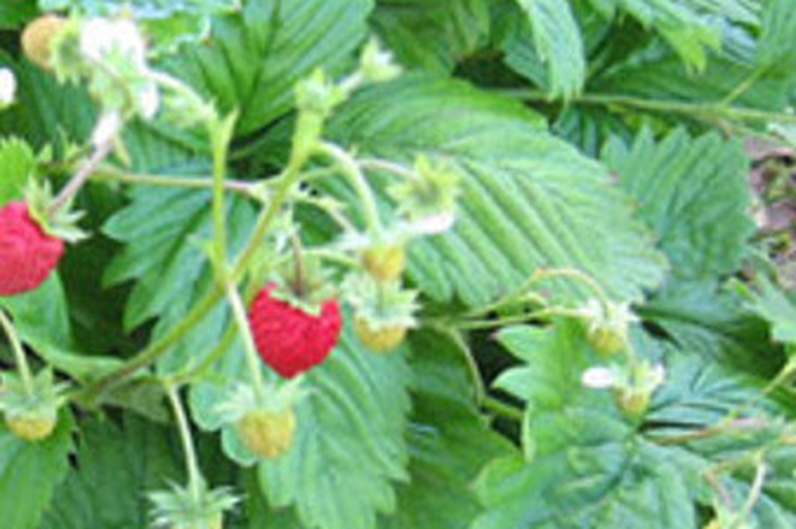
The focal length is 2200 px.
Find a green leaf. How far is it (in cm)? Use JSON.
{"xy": [501, 192], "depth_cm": 35.1}
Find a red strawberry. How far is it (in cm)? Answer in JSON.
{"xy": [294, 331], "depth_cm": 27.4}
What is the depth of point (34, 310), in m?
0.31
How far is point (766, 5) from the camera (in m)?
0.43
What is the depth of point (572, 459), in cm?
32.8
